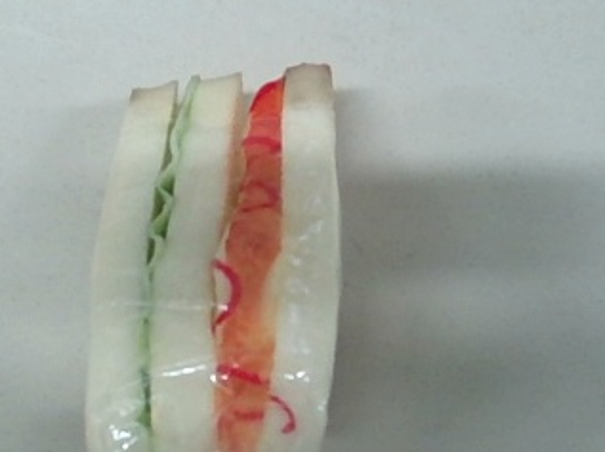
Question: Say the depth of the spot at pixel <438, 256>.
Answer: approximately 22.3 cm

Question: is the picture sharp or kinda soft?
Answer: it's a bit soft and grainy, without much fine detail.

Question: Can you tell how far the wrapped wedge at <214, 365> is from the camera?
Answer: approximately 12.4 cm

Question: What's the camera depth reading for the spot at pixel <220, 16>?
Answer: approximately 20.5 cm

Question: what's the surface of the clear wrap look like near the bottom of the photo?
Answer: shiny and wrinkled

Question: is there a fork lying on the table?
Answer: no, there's no fork in view.

